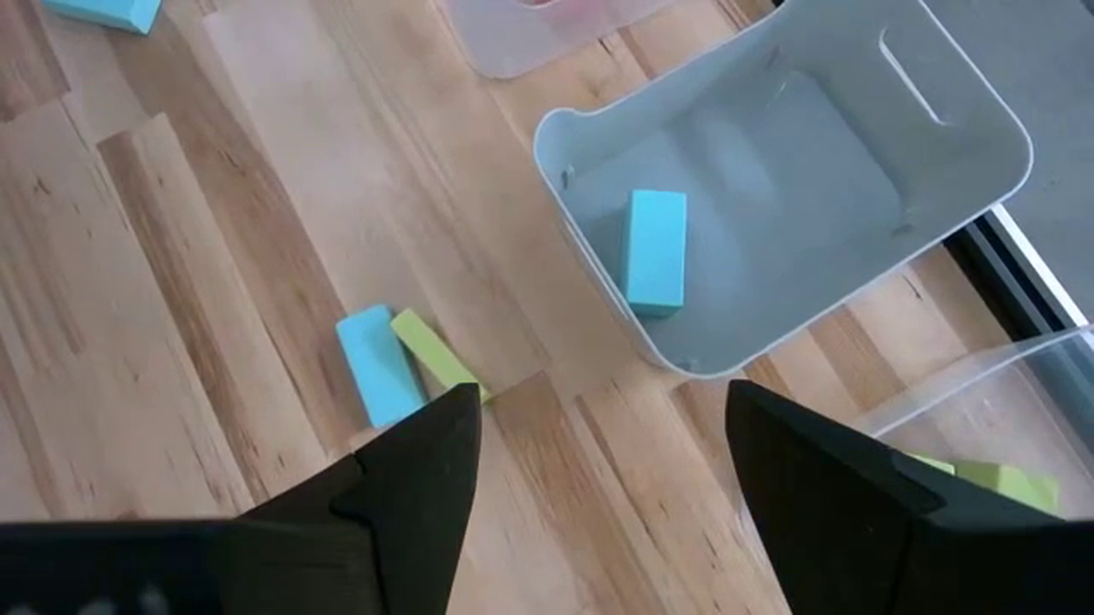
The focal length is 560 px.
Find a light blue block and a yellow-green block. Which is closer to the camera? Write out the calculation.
Light blue block: pixel (382, 368), depth ≈ 29.4 cm
Yellow-green block: pixel (1043, 486), depth ≈ 26.3 cm
Comparison: 26.3 < 29.4
Answer: yellow-green block
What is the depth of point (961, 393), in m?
0.305
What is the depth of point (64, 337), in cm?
30.8
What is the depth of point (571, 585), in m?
0.287
